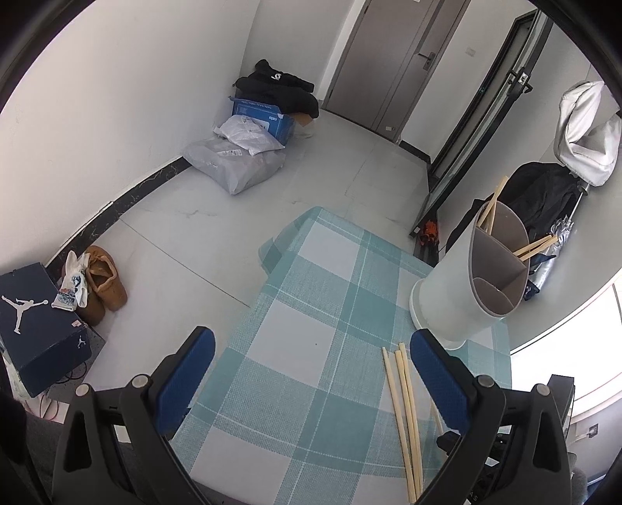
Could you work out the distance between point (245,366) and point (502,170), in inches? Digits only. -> 41.9
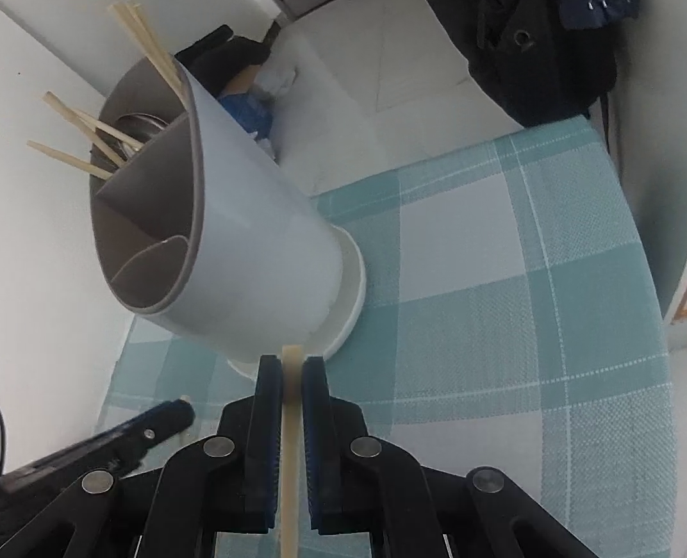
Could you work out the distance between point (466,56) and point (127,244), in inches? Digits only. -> 14.1
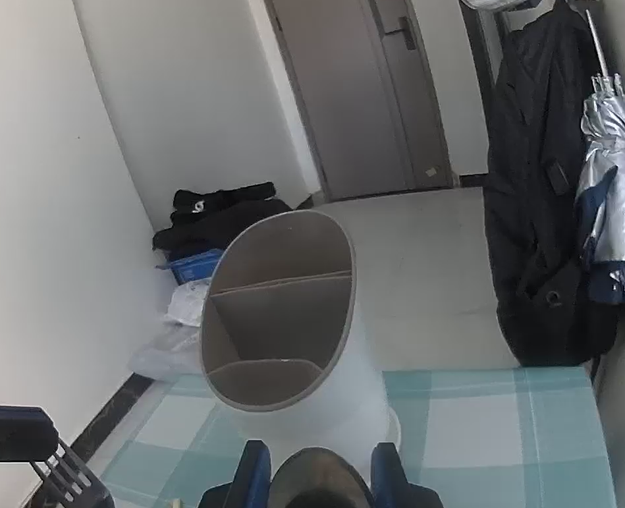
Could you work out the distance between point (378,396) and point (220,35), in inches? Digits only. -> 85.8
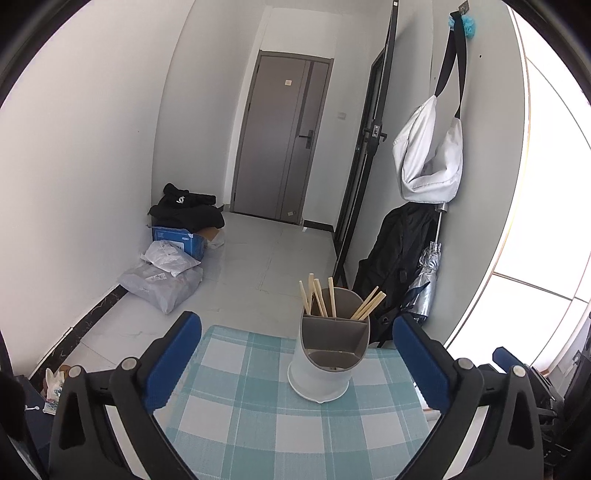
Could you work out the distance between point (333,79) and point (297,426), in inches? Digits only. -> 107.5
